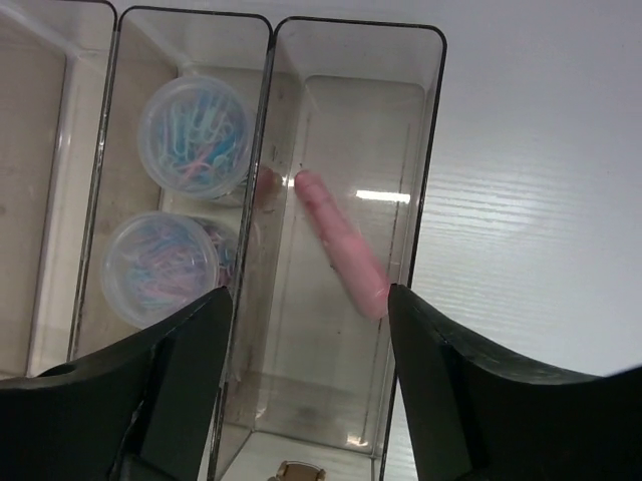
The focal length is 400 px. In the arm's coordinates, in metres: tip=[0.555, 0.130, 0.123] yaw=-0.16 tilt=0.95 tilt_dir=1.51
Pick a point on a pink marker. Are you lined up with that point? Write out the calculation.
Pink marker: at (364, 278)
Spot straight below the gripper: (335, 286)
Gap right in the picture ≈ 0.017 m
Gap up in the picture ≈ 0.005 m
Picture right, in the arm's axes = (cos(yaw), sin(yaw)) = (cos(-0.16), sin(-0.16)) = (0.987, -0.159)
Picture up, in the arm's axes = (-sin(yaw), cos(yaw)) = (0.159, 0.987)
Move = gap right · picture right + gap up · picture up = 0.017 · (0.987, -0.159) + 0.005 · (0.159, 0.987) = (0.018, 0.002) m
Goal = tip + move = (0.555, 0.130) + (0.018, 0.002) = (0.573, 0.132) m
Distance to move = √(0.018² + 0.002²) = 0.018 m
Lined up (within 0.02 m)? 0.018 < 0.02, so yes
